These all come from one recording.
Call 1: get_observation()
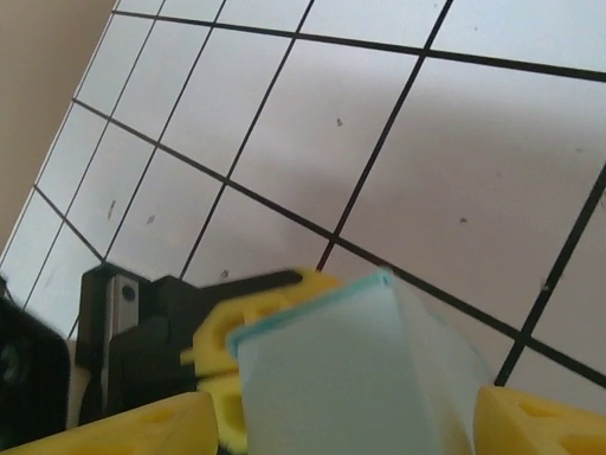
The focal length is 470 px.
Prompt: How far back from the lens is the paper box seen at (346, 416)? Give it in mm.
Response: I'd estimate 84 millimeters.

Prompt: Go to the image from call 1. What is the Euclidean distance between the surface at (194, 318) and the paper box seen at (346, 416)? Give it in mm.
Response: The distance is about 65 millimeters.

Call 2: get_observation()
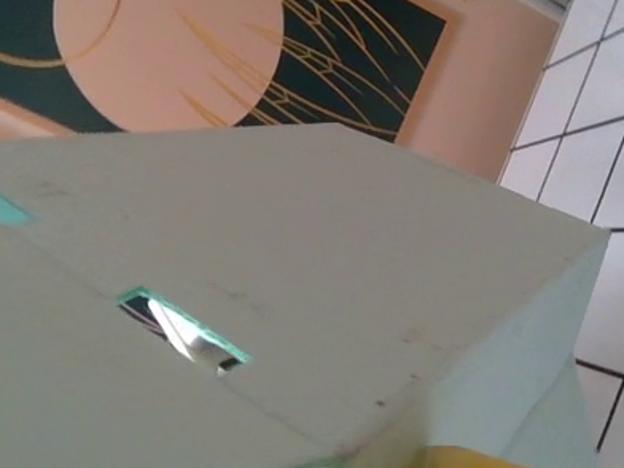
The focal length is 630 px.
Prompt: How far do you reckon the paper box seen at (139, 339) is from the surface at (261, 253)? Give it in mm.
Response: Just about 34 millimeters.

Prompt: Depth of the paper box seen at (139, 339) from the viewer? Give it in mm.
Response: 73 millimeters or so.

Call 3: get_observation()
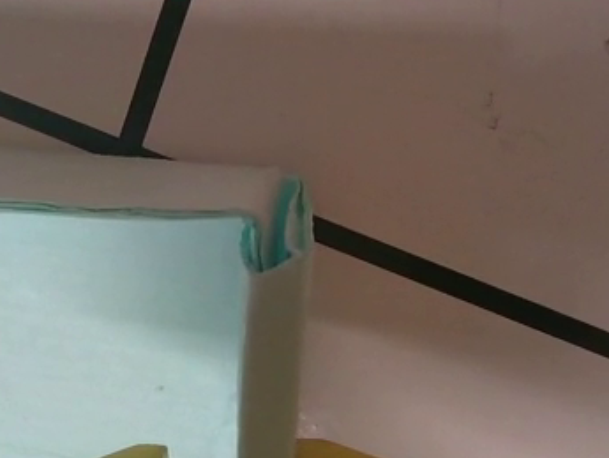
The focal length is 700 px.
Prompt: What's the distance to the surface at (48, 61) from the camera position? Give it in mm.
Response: Maybe 107 millimeters.

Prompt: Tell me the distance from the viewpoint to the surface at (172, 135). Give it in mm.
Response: It's roughly 110 millimeters from the lens.

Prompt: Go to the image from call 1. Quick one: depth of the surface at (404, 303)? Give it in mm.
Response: Somewhere near 91 millimeters.

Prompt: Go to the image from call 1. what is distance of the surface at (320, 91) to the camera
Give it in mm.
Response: Maybe 266 millimeters.

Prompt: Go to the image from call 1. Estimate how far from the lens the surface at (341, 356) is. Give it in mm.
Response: 90 millimeters.

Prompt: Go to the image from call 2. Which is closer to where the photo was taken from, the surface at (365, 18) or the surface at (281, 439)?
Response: The closer one is the surface at (281, 439).

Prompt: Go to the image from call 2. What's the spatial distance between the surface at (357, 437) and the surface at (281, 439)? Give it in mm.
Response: Looks like 9 millimeters.

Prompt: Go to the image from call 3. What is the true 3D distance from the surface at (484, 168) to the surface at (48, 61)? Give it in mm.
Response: About 70 millimeters apart.

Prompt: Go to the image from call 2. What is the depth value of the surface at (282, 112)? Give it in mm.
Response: That's 732 millimeters.

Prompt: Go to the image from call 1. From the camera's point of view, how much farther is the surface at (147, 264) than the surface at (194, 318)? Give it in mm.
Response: Depth difference is 196 millimeters.

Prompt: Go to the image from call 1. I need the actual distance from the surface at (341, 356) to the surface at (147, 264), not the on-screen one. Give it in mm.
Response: My estimate is 268 millimeters.

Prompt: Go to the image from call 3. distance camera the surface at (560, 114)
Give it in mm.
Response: Around 108 millimeters.

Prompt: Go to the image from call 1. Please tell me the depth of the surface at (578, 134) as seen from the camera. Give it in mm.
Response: It's roughly 168 millimeters from the lens.

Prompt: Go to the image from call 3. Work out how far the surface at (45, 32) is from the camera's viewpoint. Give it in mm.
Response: Approximately 106 millimeters.

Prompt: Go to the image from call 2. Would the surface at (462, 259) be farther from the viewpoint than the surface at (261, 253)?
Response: yes

